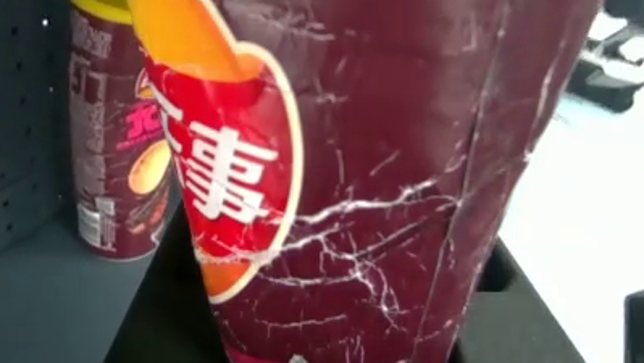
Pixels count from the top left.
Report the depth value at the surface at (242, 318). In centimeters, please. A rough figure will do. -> roughly 7 cm
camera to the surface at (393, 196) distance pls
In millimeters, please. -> roughly 57 mm
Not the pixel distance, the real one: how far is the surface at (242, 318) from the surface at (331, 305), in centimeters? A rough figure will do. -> roughly 1 cm
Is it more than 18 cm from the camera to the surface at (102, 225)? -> yes
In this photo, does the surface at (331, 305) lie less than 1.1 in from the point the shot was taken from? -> no
